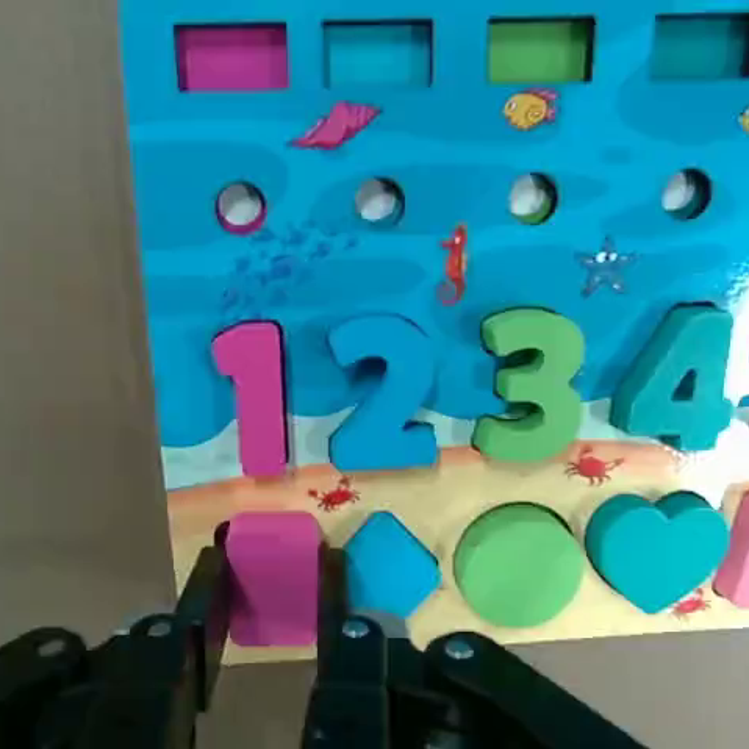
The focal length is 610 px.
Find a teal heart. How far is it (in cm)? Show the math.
Position in the image: (654, 551)
Edges: (610, 585), (700, 496)
Span in the image = √((700 − 610)² + (585 − 496)²) = 127 px
True span ≈ 3.5 cm
Distance = focal length × true span / span in the image = 610 × 3.5 / 127 = 16.8 cm
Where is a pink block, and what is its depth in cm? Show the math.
Position in the image: (271, 548)
Edges: (273, 513), (273, 645)
Span in the image = 645 − 513 = 132 px
True span ≈ 3.3 cm
Distance = focal length × true span / span in the image = 610 × 3.3 / 132 = 15.2 cm
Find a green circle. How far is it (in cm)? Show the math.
Position in the image: (518, 559)
Edges: (474, 521), (561, 609)
Span in the image = √((561 − 474)² + (609 − 521)²) = 124 px
True span ≈ 3.6 cm
Distance = focal length × true span / span in the image = 610 × 3.6 / 124 = 17.7 cm
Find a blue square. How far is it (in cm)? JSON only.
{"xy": [393, 574], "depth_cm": 16.5}
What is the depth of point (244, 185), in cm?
14.4
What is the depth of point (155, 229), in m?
0.144
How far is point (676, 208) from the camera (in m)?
0.152
